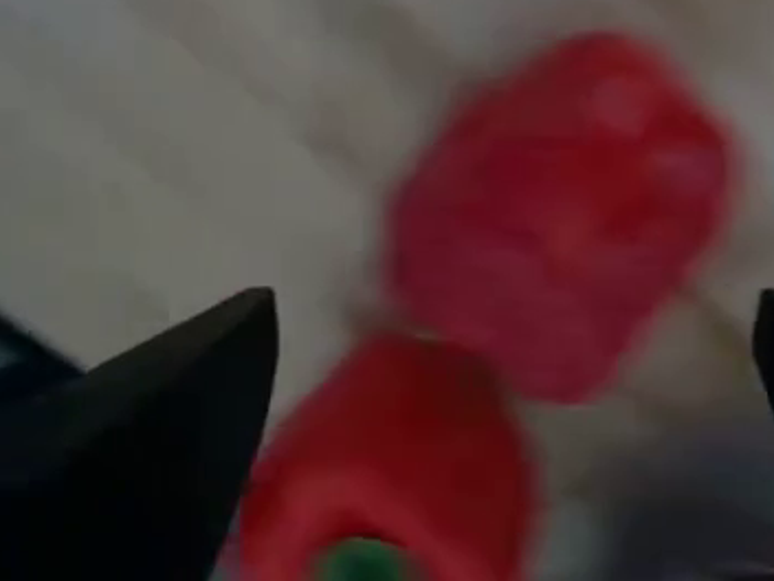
The horizontal offset in the image from the tool tip to the pepper @ 561,212 is 9 mm right.
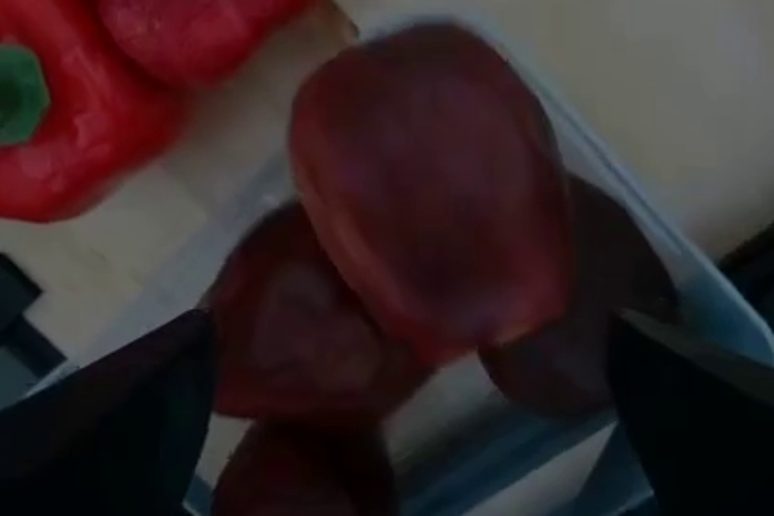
The horizontal offset in the image from the tool tip to the dark red apple @ 429,186 is 5 mm right.
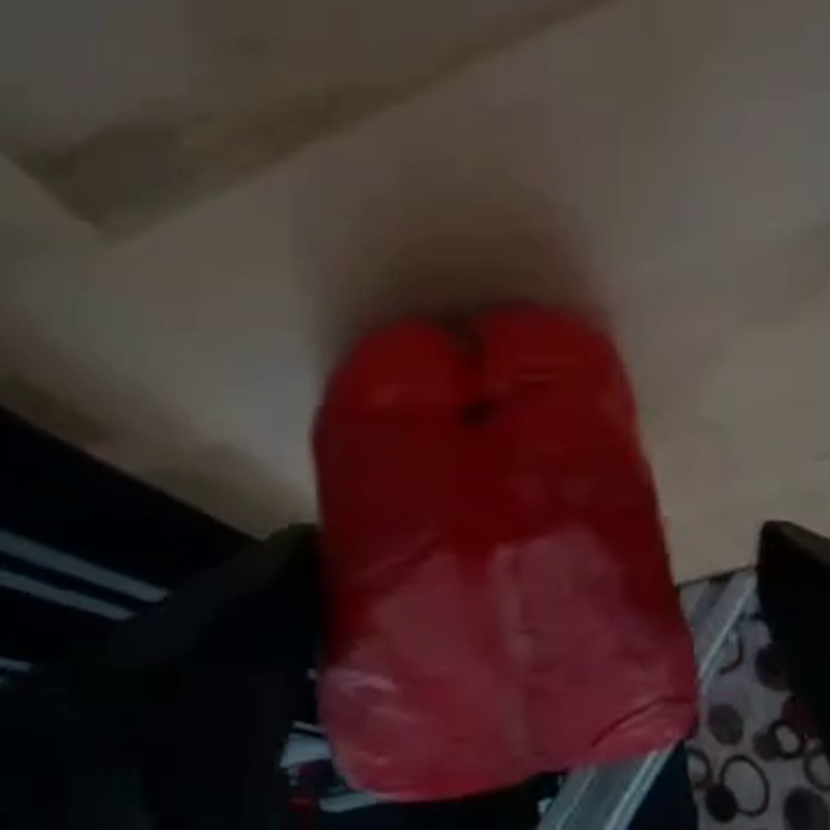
The horizontal offset in the image from the tool tip to the pepper @ 496,542 is 8 mm left.
